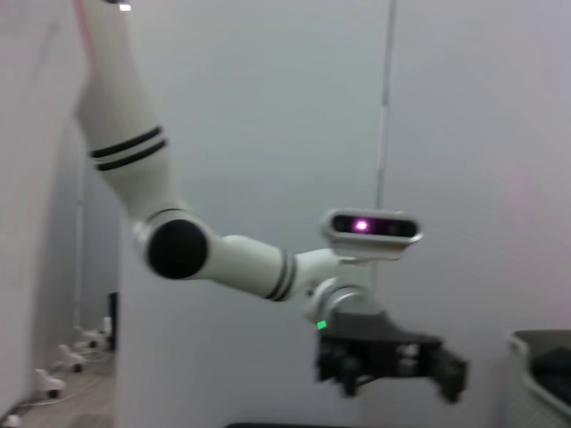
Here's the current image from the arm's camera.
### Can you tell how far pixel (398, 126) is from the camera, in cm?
Approx. 79.2 cm.

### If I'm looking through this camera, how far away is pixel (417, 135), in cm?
Approx. 79.2 cm.

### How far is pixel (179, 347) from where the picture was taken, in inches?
Approx. 32.8 in.

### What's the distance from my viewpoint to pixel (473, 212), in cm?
Approx. 79.7 cm.

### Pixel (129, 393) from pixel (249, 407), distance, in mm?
Approx. 186 mm.

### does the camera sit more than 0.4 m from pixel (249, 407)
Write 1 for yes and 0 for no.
1

